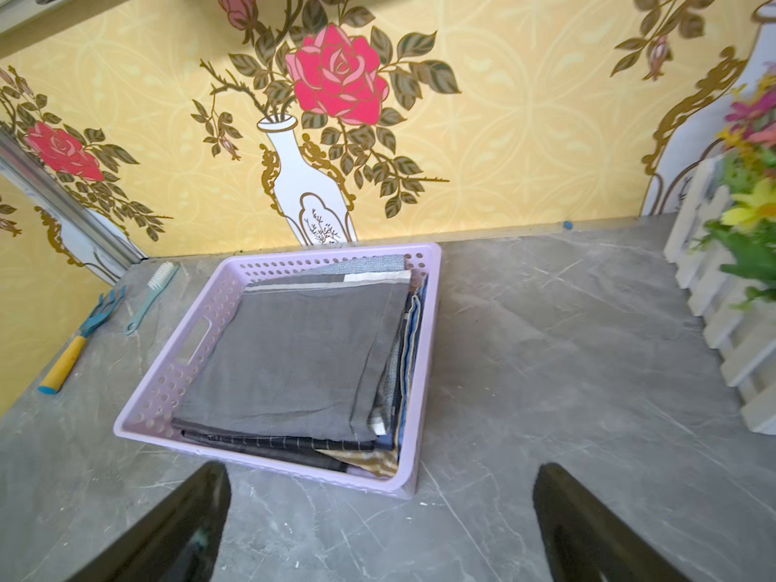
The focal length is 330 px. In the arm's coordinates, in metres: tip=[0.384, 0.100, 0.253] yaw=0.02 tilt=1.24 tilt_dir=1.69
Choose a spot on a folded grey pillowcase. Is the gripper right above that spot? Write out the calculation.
Folded grey pillowcase: at (298, 363)
Spot straight below the gripper: (459, 576)
Error right in the image ~ -0.146 m
Error up in the image ~ 0.174 m
Image right, in the arm's axes = (cos(yaw), sin(yaw)) = (cos(0.02), sin(0.02)) = (1.000, 0.020)
Image up, in the arm's axes = (-sin(yaw), cos(yaw)) = (-0.020, 1.000)
Move = error right * image right + error up * image up = -0.146 * (1.000, 0.020) + 0.174 * (-0.020, 1.000) = (-0.149, 0.171) m
Goal = tip + move = (0.384, 0.100) + (-0.149, 0.171) = (0.235, 0.271) m
Distance to move = sqrt((-0.149)**2 + 0.171**2) = 0.227 m
Lined up (within 0.02 m)? 0.227 >= 0.02, so no
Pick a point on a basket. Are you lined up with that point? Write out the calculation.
Basket: at (162, 398)
Spot straight below the gripper: (459, 576)
Error right in the image ~ -0.330 m
Error up in the image ~ 0.161 m
Image right, in the arm's axes = (cos(yaw), sin(yaw)) = (cos(0.02), sin(0.02)) = (1.000, 0.020)
Image up, in the arm's axes = (-sin(yaw), cos(yaw)) = (-0.020, 1.000)
Move = error right * image right + error up * image up = -0.330 * (1.000, 0.020) + 0.161 * (-0.020, 1.000) = (-0.333, 0.154) m
Goal = tip + move = (0.384, 0.100) + (-0.333, 0.154) = (0.051, 0.254) m
Distance to move = sqrt((-0.333)**2 + 0.154**2) = 0.367 m
Lined up (within 0.02 m)? 0.367 >= 0.02, so no
